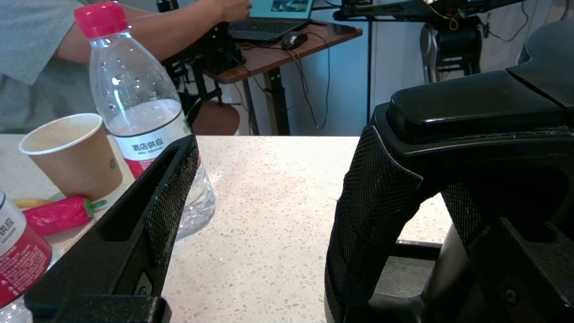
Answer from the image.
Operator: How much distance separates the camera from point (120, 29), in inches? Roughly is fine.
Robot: It's roughly 9 inches from the lens.
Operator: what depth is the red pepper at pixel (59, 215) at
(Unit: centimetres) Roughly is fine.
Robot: I'd estimate 32 centimetres.
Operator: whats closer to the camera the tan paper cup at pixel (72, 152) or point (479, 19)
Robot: The tan paper cup at pixel (72, 152), it seems.
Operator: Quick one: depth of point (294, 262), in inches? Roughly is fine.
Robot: 11 inches, roughly.
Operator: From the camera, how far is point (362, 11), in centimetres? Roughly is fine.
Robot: 108 centimetres or so.
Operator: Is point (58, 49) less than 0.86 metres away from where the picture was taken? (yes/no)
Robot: yes
